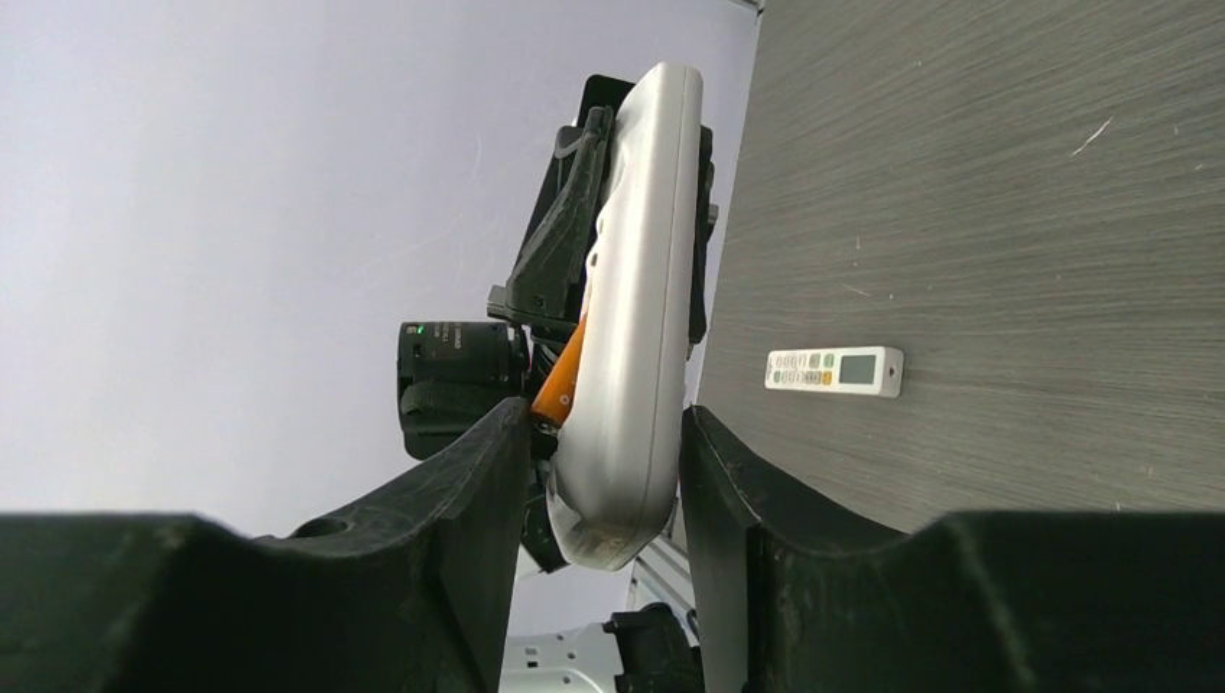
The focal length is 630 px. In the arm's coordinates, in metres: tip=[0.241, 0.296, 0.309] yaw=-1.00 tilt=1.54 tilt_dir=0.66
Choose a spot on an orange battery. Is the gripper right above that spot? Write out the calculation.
Orange battery: pixel (561, 378)
Going straight down, the gripper lands at: (603, 419)
Offset right in the image ≈ 0.003 m
Offset up in the image ≈ 0.006 m
Image right, in the arm's axes = (cos(yaw), sin(yaw)) = (cos(-1.00), sin(-1.00)) = (0.540, -0.841)
Image up, in the arm's axes = (-sin(yaw), cos(yaw)) = (0.841, 0.540)
Move = offset right × image right + offset up × image up = 0.003 × (0.540, -0.841) + 0.006 × (0.841, 0.540) = (0.007, 0.001) m
Goal = tip + move = (0.241, 0.296) + (0.007, 0.001) = (0.248, 0.297) m
Length of the move = √(0.007² + 0.001²) = 0.007 m
Lined up (within 0.02 m)? 0.007 < 0.02, so yes
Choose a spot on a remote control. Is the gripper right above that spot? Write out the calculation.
Remote control: pixel (636, 289)
Going straight down, the gripper lands at: (603, 419)
Offset right in the image ≈ 0.031 m
Offset up in the image ≈ 0.015 m
Image right, in the arm's axes = (cos(yaw), sin(yaw)) = (cos(-1.00), sin(-1.00)) = (0.540, -0.841)
Image up, in the arm's axes = (-sin(yaw), cos(yaw)) = (0.841, 0.540)
Move = offset right × image right + offset up × image up = 0.031 × (0.540, -0.841) + 0.015 × (0.841, 0.540) = (0.029, -0.018) m
Goal = tip + move = (0.241, 0.296) + (0.029, -0.018) = (0.270, 0.278) m
Length of the move = √(0.029² + (-0.018)²) = 0.034 m
Lined up (within 0.02 m)? 0.034 ≥ 0.02, so no
